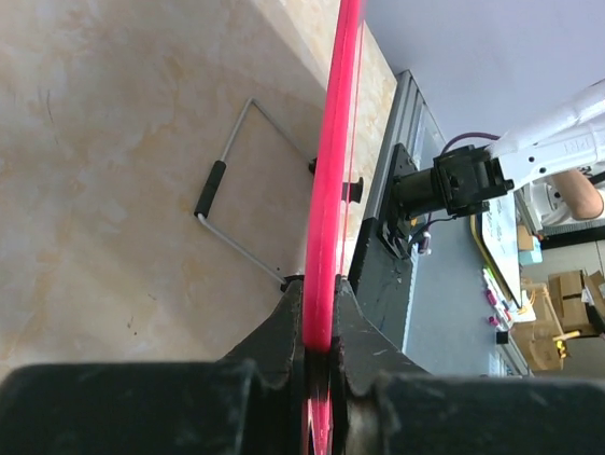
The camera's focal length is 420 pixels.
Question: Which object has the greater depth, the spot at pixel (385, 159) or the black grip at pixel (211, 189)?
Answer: spot at pixel (385, 159)

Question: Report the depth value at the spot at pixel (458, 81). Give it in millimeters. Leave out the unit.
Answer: 796

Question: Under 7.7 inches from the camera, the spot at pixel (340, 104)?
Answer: yep

